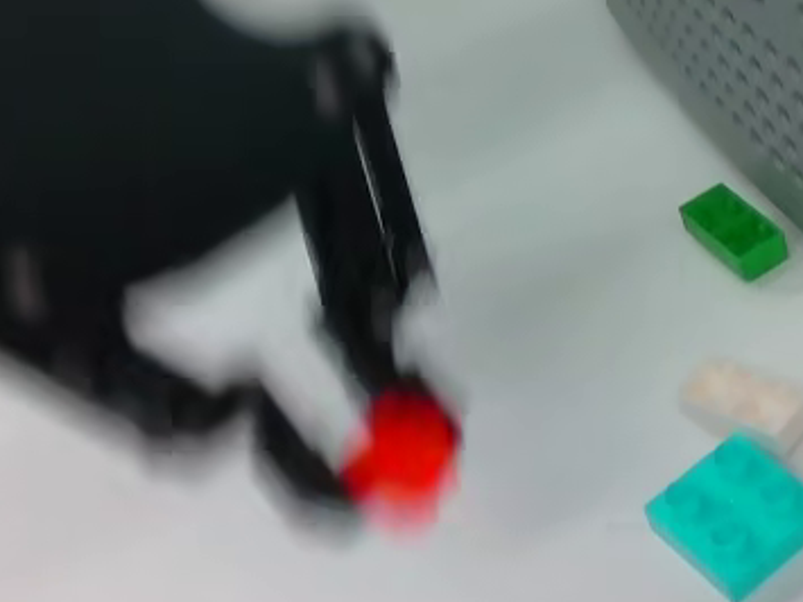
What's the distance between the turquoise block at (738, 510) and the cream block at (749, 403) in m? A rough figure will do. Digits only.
0.03
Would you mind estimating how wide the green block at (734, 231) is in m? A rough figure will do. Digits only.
0.02
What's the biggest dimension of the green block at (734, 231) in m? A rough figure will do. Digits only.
0.03
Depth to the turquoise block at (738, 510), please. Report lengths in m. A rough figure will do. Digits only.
0.32
